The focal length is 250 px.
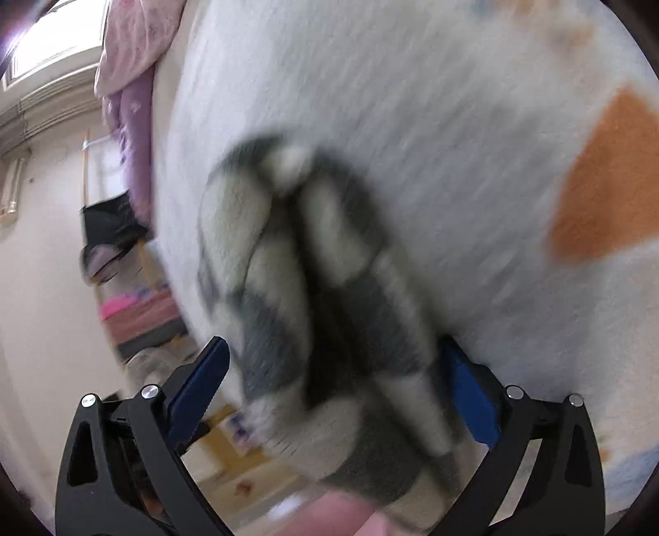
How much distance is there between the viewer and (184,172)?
1.100 ft

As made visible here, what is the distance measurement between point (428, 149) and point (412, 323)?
0.222 feet

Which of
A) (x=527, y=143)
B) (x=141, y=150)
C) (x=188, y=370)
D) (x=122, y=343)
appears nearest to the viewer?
(x=527, y=143)

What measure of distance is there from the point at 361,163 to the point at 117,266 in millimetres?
2055

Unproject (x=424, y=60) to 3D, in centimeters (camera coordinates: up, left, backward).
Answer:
(7.0, -3.3, -6.0)

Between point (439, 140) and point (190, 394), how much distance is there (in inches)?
4.93

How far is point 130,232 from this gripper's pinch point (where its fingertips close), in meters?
1.887

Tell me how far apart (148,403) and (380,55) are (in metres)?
0.148

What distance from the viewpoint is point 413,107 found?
0.072 m

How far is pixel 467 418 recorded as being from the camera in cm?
7.4

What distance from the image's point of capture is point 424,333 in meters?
0.098

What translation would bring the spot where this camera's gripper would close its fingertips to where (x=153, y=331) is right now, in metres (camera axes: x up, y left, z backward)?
(-0.384, 1.110, -1.141)

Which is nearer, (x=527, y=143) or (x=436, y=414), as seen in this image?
(x=527, y=143)

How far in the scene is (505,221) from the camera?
0.064 metres

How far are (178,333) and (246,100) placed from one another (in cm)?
160.3

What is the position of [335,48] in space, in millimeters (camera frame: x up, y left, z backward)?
(97, -3, -81)

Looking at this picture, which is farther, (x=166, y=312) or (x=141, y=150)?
(x=166, y=312)

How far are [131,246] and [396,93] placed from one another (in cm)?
199.3

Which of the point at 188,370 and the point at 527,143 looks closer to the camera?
the point at 527,143

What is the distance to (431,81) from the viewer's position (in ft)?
0.206

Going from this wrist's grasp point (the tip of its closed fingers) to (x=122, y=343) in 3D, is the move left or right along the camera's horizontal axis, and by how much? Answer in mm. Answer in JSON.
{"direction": "left", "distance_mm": 1291}

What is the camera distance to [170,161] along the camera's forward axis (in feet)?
1.331

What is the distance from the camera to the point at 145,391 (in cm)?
6.2

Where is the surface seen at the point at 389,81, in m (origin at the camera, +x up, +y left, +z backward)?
(0.068, -0.023, -0.074)

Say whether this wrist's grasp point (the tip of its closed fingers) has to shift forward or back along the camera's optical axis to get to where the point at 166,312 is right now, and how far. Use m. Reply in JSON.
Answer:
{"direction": "forward", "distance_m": 1.222}

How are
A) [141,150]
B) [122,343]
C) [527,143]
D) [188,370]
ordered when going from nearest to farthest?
[527,143], [188,370], [141,150], [122,343]

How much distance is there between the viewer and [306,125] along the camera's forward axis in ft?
0.370
